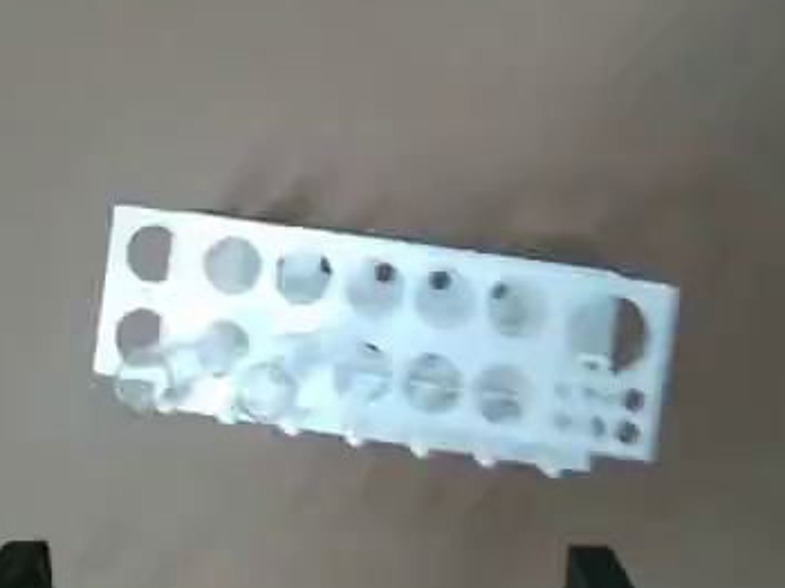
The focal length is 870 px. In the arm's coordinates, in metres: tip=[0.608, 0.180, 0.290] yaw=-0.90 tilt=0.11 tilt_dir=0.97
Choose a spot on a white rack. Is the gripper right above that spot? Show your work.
White rack: at (391, 342)
Where the gripper would land: (363, 392)
Gap right in the picture: about 0.011 m
Gap up in the picture: about 0.021 m
Picture right, in the arm's axes = (cos(yaw), sin(yaw)) = (cos(-0.90), sin(-0.90)) = (0.622, -0.783)
Picture up, in the arm's axes = (-sin(yaw), cos(yaw)) = (0.783, 0.622)
Move = gap right * picture right + gap up * picture up = 0.011 * (0.622, -0.783) + 0.021 * (0.783, 0.622) = (0.023, 0.004) m
Goal = tip + move = (0.608, 0.180) + (0.023, 0.004) = (0.631, 0.184) m
Length of the move = sqrt(0.023^2 + 0.004^2) = 0.023 m
Lined up (within 0.02 m)? 0.023 >= 0.02, so no
